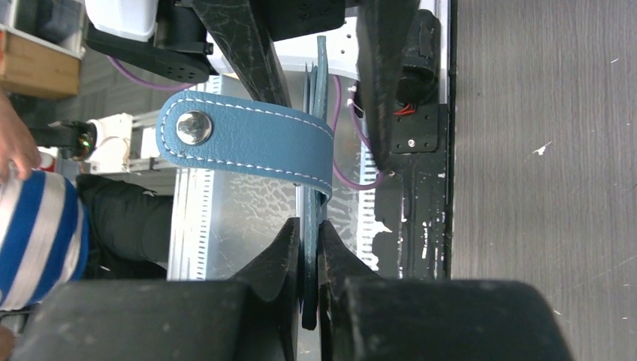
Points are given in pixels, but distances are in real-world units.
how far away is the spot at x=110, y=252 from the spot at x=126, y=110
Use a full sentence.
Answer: The distance from the spot at x=126, y=110 to the spot at x=110, y=252 is 194.8cm.
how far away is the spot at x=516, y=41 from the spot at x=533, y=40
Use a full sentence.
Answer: The distance from the spot at x=533, y=40 to the spot at x=516, y=41 is 1.9cm.
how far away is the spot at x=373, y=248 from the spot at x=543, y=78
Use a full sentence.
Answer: The distance from the spot at x=543, y=78 to the spot at x=373, y=248 is 31.4cm.
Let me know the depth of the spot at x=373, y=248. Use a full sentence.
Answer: In camera coordinates, the spot at x=373, y=248 has a depth of 49.0cm.
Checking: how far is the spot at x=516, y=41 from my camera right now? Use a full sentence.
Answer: The spot at x=516, y=41 is at a depth of 42.1cm.
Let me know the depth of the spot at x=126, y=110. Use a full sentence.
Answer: Measured from the camera, the spot at x=126, y=110 is 246.6cm away.
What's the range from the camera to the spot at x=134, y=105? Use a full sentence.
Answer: The distance between the lens and the spot at x=134, y=105 is 240.1cm.
